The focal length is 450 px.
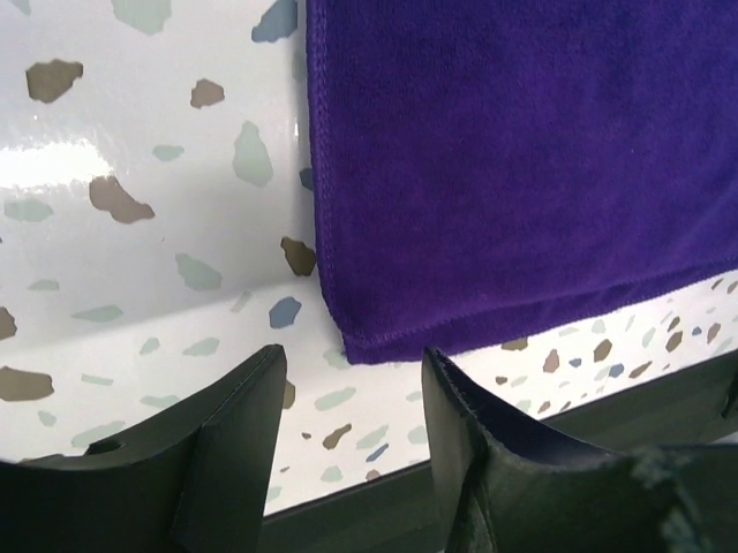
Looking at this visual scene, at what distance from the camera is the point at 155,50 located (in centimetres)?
12.2

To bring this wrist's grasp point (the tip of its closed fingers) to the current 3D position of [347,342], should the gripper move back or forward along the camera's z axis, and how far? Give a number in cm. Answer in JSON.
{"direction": "forward", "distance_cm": 4.6}

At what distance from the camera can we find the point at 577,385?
296 mm

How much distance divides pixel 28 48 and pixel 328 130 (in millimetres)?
80

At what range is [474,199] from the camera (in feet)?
0.593

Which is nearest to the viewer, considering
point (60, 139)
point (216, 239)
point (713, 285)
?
point (60, 139)

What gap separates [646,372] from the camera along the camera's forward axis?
1.055 ft

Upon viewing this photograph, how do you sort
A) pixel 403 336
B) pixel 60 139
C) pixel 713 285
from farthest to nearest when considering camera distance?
1. pixel 713 285
2. pixel 403 336
3. pixel 60 139

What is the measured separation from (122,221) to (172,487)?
0.351ft

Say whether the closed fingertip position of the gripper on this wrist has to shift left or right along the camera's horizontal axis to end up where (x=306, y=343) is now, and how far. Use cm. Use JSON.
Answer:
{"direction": "left", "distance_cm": 2.2}

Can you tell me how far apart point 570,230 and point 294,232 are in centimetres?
12.8

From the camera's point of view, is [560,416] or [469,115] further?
[560,416]

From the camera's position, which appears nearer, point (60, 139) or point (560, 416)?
point (60, 139)

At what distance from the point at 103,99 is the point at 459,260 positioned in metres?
0.139

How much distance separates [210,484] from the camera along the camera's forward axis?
0.076 metres

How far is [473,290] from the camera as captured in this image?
0.674ft

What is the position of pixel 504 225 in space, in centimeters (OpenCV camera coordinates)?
(5.5, -2.4, 19.4)

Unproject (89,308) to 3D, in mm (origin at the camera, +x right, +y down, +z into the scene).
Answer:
(-99, 10, 153)

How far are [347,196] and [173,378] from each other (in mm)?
102

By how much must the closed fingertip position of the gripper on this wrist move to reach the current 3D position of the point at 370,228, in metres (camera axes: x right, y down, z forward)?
(0.006, -0.044, 0.022)

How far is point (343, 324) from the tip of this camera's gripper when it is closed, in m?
0.037

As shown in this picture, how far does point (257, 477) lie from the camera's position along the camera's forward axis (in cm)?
10.8

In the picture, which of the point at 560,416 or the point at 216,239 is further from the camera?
the point at 560,416

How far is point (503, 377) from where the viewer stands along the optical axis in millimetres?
261

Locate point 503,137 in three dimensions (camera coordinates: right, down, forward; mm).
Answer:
(48, -54, 170)

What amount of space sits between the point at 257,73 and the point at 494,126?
3.37 inches

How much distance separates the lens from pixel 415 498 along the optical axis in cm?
29.0
